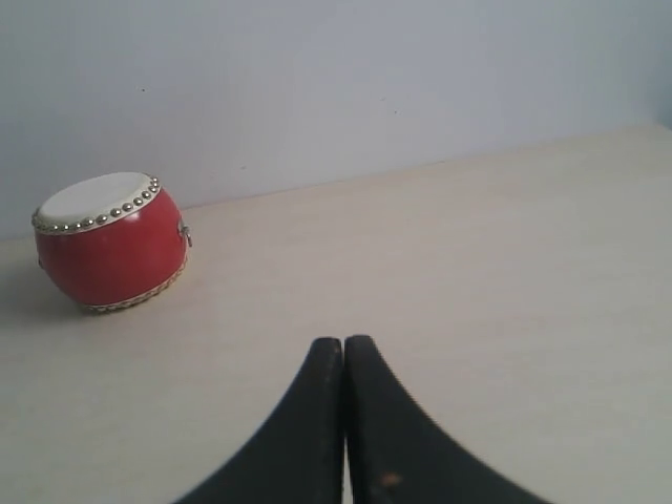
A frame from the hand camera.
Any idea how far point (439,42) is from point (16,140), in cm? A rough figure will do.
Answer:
roughly 54 centimeters
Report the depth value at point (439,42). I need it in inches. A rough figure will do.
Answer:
Roughly 24 inches from the viewpoint.
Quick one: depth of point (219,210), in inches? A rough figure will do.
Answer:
I'd estimate 27 inches.
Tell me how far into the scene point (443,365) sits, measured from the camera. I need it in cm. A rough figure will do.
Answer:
That's 38 centimeters.
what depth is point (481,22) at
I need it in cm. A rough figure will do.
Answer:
Roughly 61 centimeters.
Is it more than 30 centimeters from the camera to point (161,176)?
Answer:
Yes
